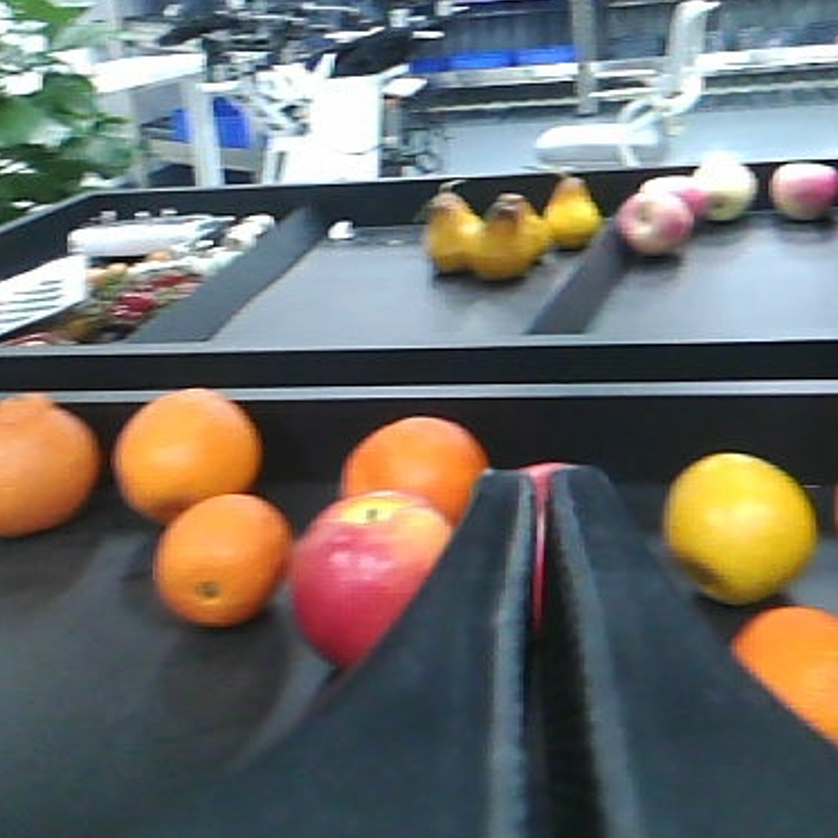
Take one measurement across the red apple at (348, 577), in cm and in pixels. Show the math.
True size ≈ 9.1 cm
Edges: (303, 635), (412, 495)
Apparent size = √((412 − 303)² + (635 − 495)²) = 177 px
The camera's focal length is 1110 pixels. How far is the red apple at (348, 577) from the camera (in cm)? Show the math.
Distance = focal length × true size / apparent size = 1110 × 9.1 / 177 = 57.1 cm
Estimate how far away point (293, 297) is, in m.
1.33
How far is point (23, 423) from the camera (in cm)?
78.5
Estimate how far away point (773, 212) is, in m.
1.53
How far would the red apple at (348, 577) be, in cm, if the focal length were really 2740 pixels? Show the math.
Distance = focal length × true size / apparent size = 2740 × 9.1 / 177 = 140.9 cm
